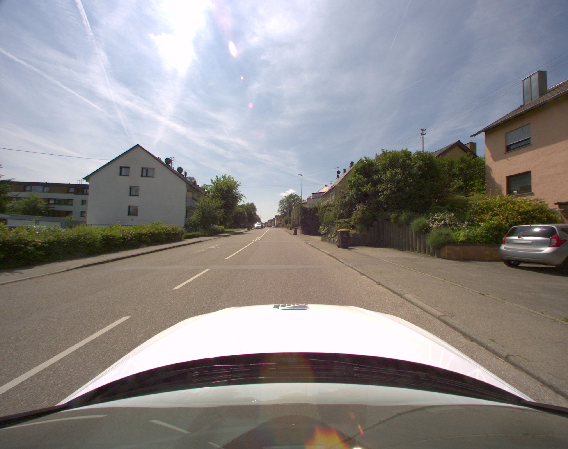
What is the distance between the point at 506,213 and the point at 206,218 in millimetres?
25794

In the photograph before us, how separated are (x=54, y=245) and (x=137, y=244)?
448 cm

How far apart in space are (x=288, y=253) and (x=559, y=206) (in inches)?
495

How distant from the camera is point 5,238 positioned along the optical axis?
683 cm

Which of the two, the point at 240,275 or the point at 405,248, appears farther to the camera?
the point at 405,248

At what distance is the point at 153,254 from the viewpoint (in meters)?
11.0

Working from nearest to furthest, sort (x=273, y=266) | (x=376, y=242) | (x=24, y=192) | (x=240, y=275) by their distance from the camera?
(x=240, y=275), (x=273, y=266), (x=376, y=242), (x=24, y=192)

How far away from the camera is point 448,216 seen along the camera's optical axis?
10.1 metres

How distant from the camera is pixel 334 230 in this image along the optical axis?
15.4 metres

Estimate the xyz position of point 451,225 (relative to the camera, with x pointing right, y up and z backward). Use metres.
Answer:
(7.59, -0.11, -9.85)

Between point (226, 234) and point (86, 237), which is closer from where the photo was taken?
point (86, 237)

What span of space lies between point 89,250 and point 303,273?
32.1ft

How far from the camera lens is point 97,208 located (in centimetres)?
2813

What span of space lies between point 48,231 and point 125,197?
23.7 m

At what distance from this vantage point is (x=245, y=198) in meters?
35.6

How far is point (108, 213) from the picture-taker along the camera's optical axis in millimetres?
28249

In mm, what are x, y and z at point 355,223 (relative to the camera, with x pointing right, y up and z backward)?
(4570, 4, -14430)

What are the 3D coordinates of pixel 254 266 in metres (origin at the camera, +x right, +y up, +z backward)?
(-1.25, -1.56, -7.86)

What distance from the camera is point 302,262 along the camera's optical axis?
336 inches

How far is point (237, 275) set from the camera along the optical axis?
6635 mm

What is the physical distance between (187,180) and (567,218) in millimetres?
39775

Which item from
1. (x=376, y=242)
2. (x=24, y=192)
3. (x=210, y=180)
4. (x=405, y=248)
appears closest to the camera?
(x=405, y=248)
